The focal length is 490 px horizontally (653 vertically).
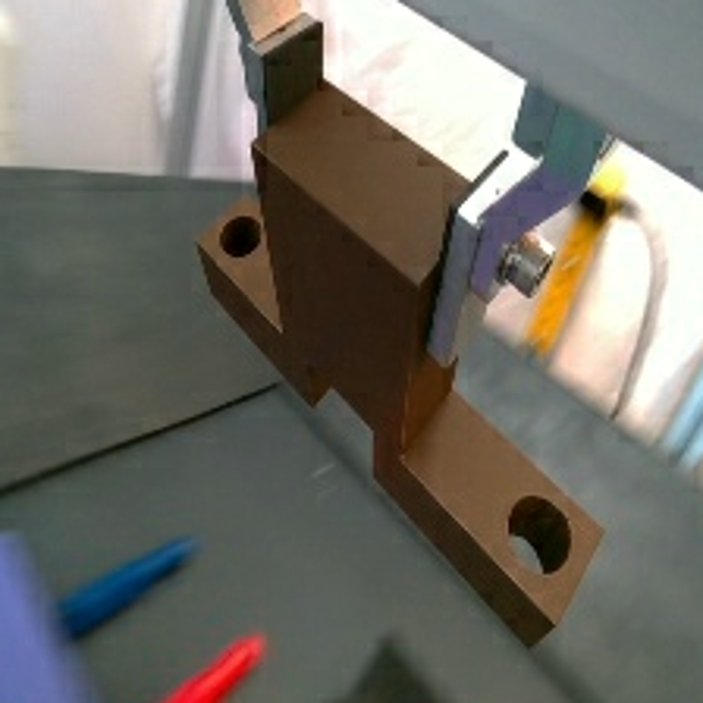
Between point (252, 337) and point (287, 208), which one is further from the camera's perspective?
point (252, 337)

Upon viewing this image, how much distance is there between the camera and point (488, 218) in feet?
0.339

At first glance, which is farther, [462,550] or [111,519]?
[111,519]

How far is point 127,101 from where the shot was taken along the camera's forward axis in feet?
3.037

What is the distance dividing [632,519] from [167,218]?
537 mm

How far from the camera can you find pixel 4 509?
0.381 metres

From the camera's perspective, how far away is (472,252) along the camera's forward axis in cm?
10.7

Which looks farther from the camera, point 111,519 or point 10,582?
point 111,519

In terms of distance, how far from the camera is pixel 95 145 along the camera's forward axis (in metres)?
0.906

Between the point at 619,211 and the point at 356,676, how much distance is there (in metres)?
0.481

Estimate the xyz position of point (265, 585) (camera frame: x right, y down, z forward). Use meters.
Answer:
(-0.074, 0.151, 0.421)

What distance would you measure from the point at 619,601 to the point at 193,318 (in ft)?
1.586

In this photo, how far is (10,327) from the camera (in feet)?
1.316

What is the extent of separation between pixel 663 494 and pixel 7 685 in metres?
0.550

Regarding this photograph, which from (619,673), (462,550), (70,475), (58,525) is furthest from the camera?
(619,673)

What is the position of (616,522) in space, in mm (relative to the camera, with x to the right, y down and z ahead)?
(265, 128, 499)

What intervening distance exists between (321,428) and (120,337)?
9.74 inches

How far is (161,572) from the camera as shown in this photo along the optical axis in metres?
0.381

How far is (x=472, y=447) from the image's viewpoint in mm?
177

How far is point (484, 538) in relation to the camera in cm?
16.3

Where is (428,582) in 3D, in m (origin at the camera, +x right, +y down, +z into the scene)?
(0.076, 0.172, 0.491)

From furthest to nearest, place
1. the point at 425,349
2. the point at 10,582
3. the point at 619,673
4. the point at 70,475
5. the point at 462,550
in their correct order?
the point at 619,673 > the point at 70,475 > the point at 10,582 > the point at 462,550 > the point at 425,349

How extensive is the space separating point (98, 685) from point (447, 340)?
0.320 metres
